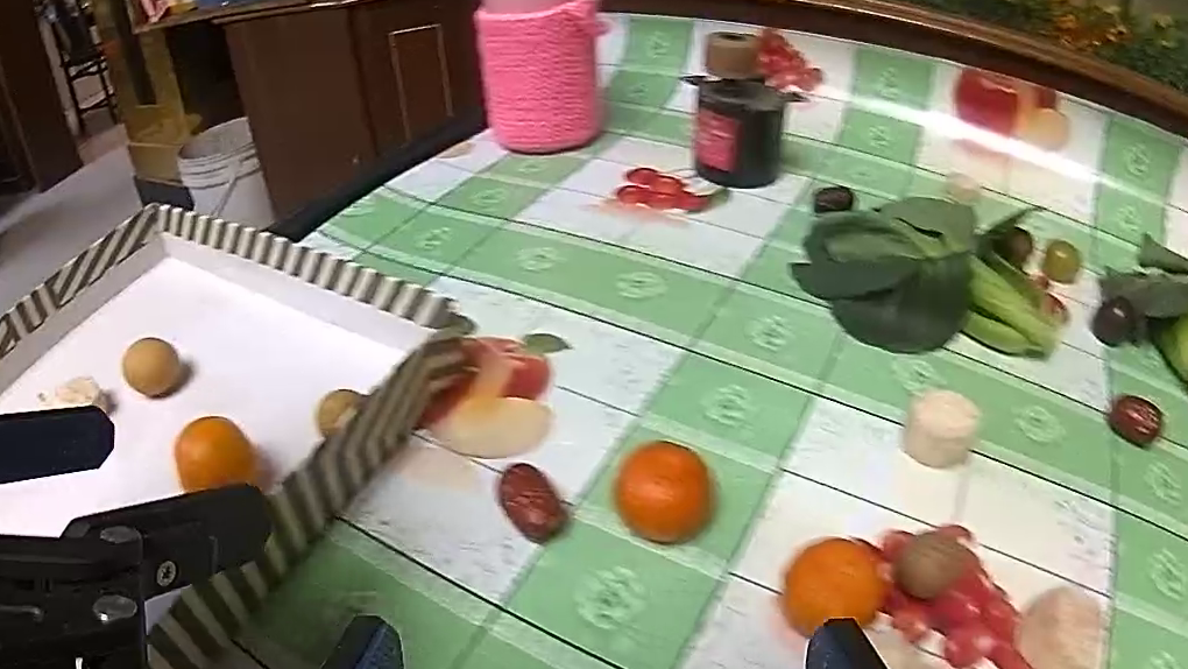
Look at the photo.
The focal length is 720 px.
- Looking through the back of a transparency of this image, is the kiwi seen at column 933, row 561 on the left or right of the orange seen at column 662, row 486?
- Left.
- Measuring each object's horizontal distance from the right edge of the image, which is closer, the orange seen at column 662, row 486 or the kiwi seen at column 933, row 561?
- The kiwi.
